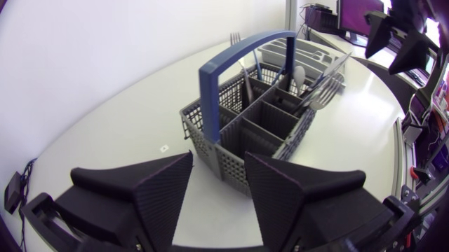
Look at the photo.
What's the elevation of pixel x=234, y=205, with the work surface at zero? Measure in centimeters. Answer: 0.0 cm
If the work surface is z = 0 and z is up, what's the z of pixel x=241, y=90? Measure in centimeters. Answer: 8.6 cm
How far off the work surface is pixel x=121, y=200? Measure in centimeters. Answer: 22.7 cm
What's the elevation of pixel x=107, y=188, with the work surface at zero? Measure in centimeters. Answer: 23.1 cm
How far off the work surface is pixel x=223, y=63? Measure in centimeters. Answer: 20.7 cm
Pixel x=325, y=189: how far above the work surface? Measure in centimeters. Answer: 22.7 cm
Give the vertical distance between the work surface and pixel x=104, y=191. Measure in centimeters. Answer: 23.0 cm
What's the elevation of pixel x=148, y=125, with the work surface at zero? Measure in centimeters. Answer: 0.0 cm
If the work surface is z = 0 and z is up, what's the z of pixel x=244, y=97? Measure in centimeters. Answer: 7.2 cm
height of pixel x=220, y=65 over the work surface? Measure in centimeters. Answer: 20.7 cm
